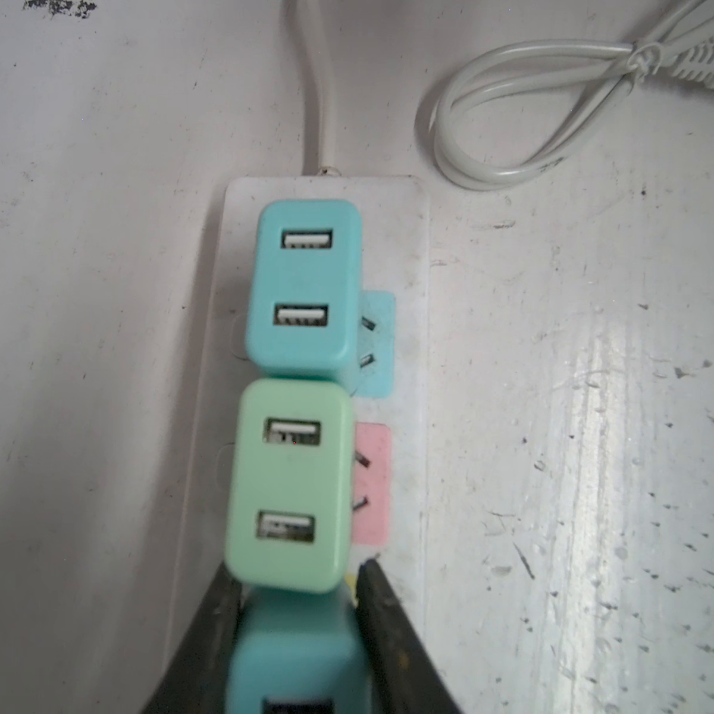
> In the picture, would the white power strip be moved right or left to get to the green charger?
left
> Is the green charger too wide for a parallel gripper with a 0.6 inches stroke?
Yes
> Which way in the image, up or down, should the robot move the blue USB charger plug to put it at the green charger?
up
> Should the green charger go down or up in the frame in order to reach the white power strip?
up
